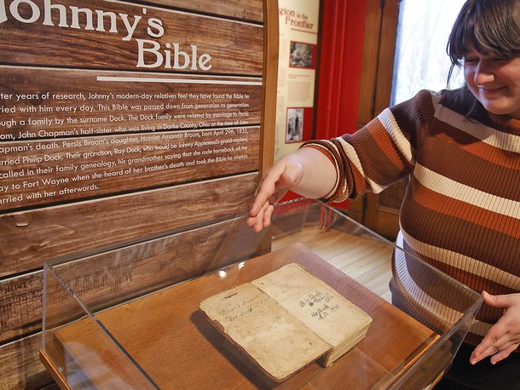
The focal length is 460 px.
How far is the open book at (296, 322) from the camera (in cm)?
83.2
